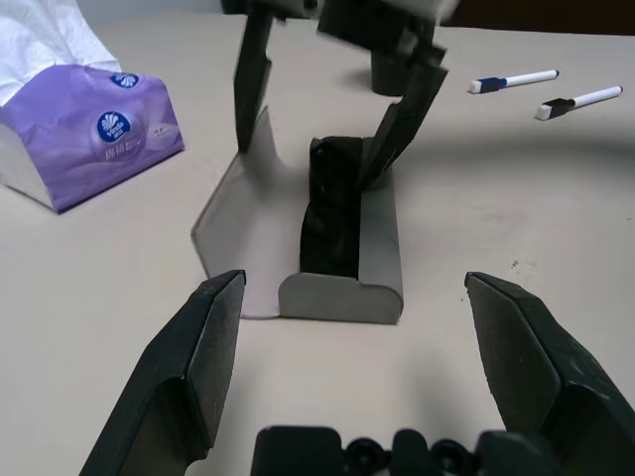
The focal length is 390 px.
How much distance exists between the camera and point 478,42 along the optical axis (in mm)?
580

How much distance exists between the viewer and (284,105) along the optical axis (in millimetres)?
423

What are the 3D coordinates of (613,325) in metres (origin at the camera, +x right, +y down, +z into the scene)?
(0.130, 0.037, 0.170)

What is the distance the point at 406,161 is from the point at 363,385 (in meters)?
0.198

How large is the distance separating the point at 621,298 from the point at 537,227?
60 mm

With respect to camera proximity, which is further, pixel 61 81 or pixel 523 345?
pixel 61 81

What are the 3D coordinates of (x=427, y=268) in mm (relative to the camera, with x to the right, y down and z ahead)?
(58, 14, 208)

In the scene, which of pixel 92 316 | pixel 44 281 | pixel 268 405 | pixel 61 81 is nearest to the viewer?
pixel 268 405

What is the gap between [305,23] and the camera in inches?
31.58

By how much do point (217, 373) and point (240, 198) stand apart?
145mm

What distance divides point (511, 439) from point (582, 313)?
150 millimetres

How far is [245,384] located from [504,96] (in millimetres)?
390

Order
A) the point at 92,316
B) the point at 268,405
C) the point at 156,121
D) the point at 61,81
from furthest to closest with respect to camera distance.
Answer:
1. the point at 156,121
2. the point at 61,81
3. the point at 92,316
4. the point at 268,405

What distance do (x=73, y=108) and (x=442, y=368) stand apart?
28.6 cm

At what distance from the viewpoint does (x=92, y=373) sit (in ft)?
0.558

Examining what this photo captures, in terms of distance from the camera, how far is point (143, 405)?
0.224 ft

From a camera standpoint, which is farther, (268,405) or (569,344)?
(268,405)

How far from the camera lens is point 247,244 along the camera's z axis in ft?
0.753

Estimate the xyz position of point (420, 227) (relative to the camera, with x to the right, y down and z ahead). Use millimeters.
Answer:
(62, -9, 237)

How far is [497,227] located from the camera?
0.232 meters

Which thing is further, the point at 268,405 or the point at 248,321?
the point at 248,321

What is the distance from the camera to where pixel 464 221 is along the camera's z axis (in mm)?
239

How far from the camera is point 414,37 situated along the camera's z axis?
0.609 feet
